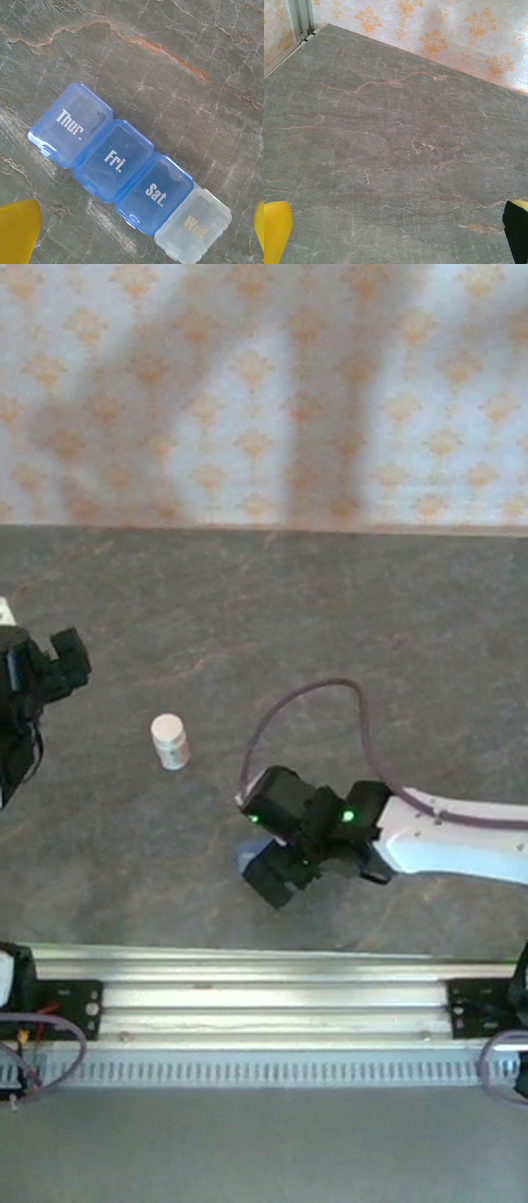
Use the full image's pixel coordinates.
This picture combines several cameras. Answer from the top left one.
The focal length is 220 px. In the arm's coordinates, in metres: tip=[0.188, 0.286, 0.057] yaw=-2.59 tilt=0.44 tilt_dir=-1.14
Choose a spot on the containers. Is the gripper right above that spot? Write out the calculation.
Containers: pixel (129, 170)
Spot straight below the gripper: (146, 194)
Offset right in the picture ≈ -0.010 m
Offset up in the picture ≈ 0.013 m
Picture right, in the arm's axes = (cos(yaw), sin(yaw)) = (cos(-2.59), sin(-2.59)) = (-0.852, -0.524)
Picture up, in the arm's axes = (-sin(yaw), cos(yaw)) = (0.524, -0.852)
Move = offset right * picture right + offset up * picture up = -0.010 * (-0.852, -0.524) + 0.013 * (0.524, -0.852) = (0.015, -0.006) m
Target = tip + move = (0.188, 0.286) + (0.015, -0.006) = (0.203, 0.280) m
Distance to move = sqrt(0.015^2 + (-0.006)^2) = 0.016 m
Lined up (within 0.02 m)? 0.016 < 0.02, so yes
